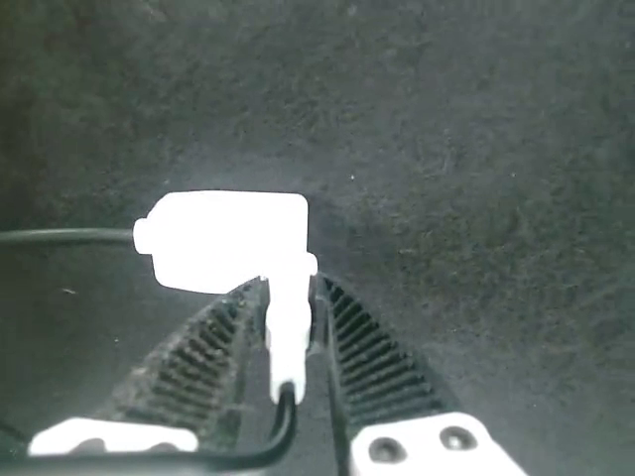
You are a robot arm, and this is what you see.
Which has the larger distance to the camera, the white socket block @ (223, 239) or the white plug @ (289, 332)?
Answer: the white socket block
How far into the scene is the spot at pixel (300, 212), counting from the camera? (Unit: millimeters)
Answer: around 140 mm
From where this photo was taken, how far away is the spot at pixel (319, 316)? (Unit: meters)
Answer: around 0.117 m
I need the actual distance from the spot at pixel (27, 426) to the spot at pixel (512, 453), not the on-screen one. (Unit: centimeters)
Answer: around 22.3 cm
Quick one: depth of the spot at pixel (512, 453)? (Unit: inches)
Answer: around 7.9 in
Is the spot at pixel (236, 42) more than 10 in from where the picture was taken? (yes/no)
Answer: no
